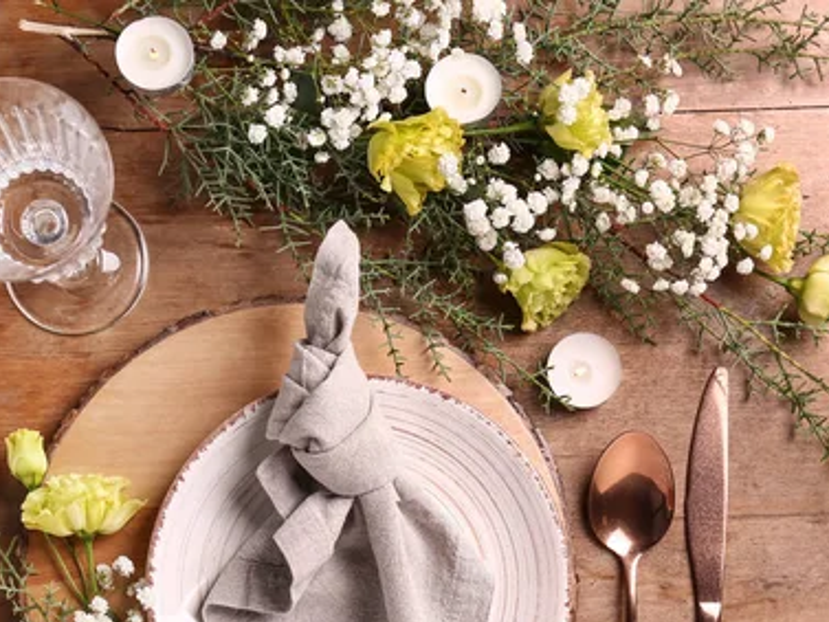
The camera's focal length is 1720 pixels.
Prompt: How far away does the copper knife at column 709, row 601 sit from the point where this was shot in cm? Answer in JSON.
Response: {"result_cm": 85.5}

Prompt: Roughly how far is the gray linen napkin at column 350, row 587 from the white ceramic plate at column 454, row 480 in the actual scene in cm? Answer in JSON.
Response: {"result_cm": 7.2}

